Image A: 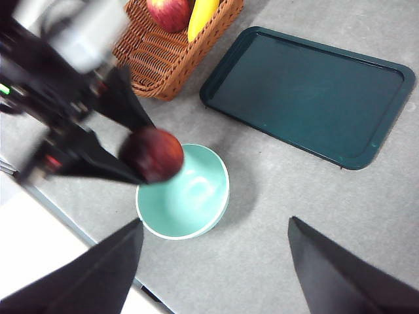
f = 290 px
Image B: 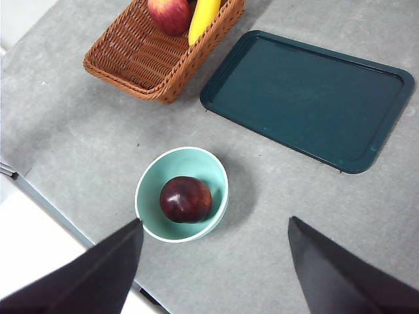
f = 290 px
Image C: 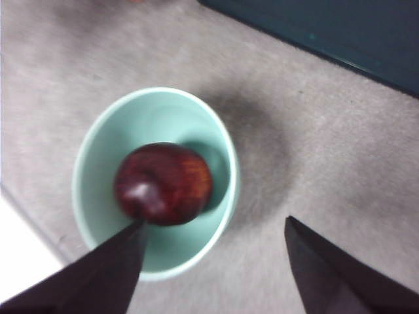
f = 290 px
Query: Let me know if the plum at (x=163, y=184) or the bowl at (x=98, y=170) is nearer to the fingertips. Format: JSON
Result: {"result": "plum"}
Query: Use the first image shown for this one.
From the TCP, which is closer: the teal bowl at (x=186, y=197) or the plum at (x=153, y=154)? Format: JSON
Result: {"result": "plum"}
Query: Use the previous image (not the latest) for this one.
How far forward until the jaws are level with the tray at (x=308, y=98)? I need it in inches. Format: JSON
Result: {"result_in": 12.4}
